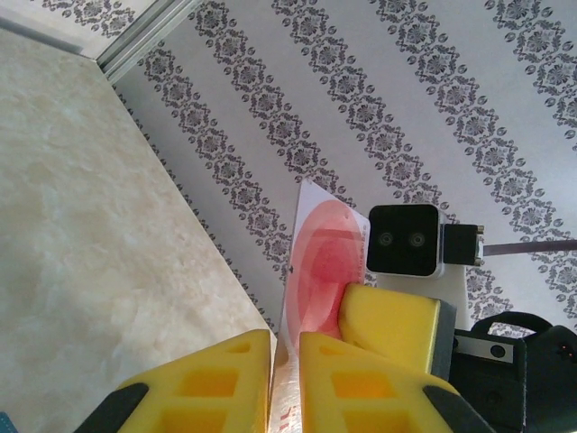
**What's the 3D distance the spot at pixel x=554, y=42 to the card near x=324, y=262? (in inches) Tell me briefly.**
About 25.6 inches, straight-line.

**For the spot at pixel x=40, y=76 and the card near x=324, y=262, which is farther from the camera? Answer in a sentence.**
The spot at pixel x=40, y=76 is farther.

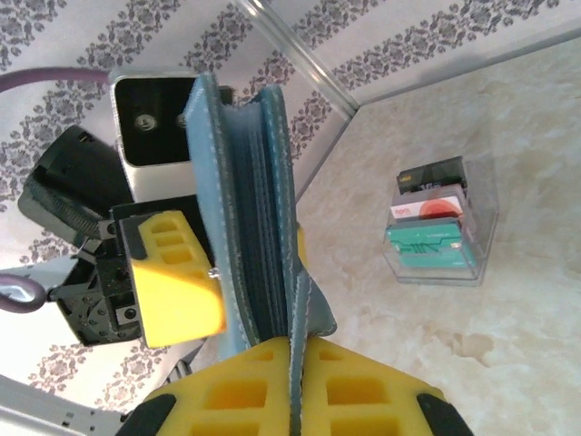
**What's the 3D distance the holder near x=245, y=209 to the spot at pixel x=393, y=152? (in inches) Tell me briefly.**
About 22.8 inches, straight-line.

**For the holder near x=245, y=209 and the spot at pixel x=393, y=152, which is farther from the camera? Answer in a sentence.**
The spot at pixel x=393, y=152 is farther.

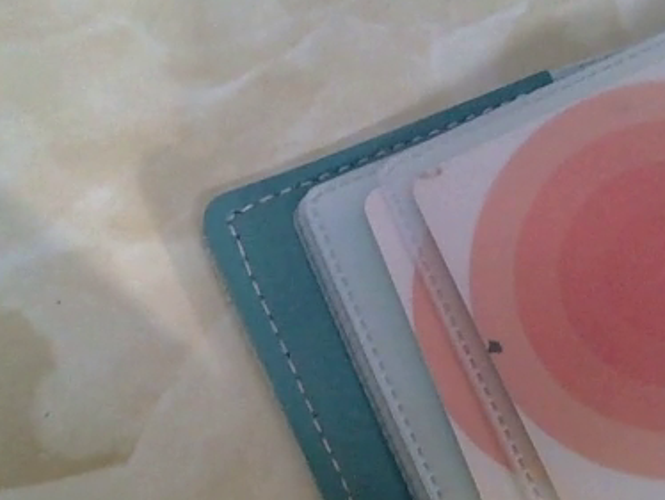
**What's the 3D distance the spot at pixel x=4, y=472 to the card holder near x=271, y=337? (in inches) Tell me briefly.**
About 1.5 inches, straight-line.

